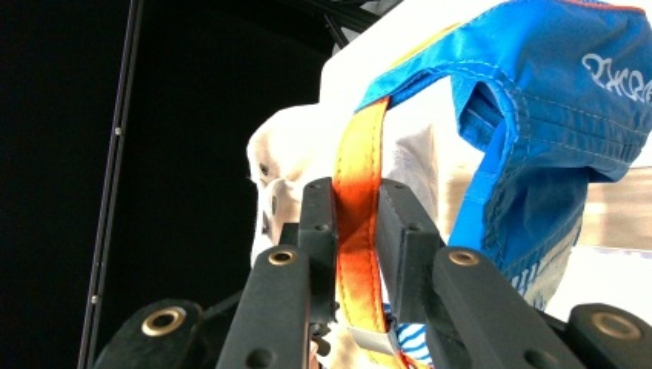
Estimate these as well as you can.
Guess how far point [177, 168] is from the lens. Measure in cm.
roughly 117.6 centimeters
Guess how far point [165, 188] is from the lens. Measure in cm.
roughly 115.6 centimeters
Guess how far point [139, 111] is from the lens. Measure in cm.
roughly 112.0 centimeters
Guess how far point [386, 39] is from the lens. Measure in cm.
roughly 53.7 centimeters
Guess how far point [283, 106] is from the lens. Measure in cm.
roughly 136.9 centimeters
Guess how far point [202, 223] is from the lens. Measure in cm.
roughly 121.5 centimeters
